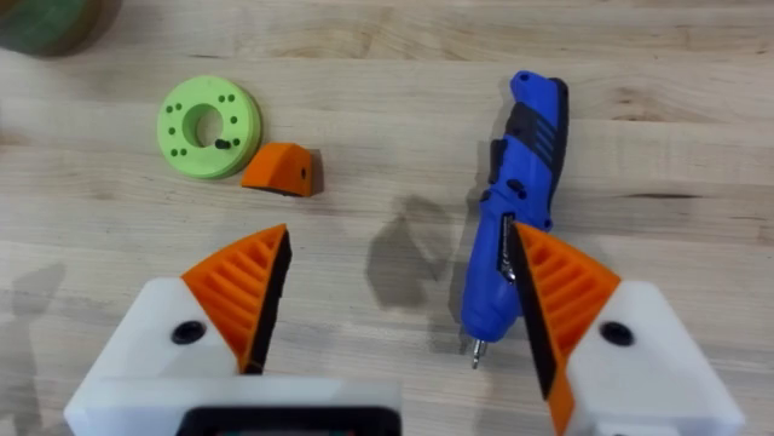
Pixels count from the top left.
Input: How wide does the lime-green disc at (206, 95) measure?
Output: 91 mm.
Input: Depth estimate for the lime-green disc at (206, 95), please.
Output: 379 mm.
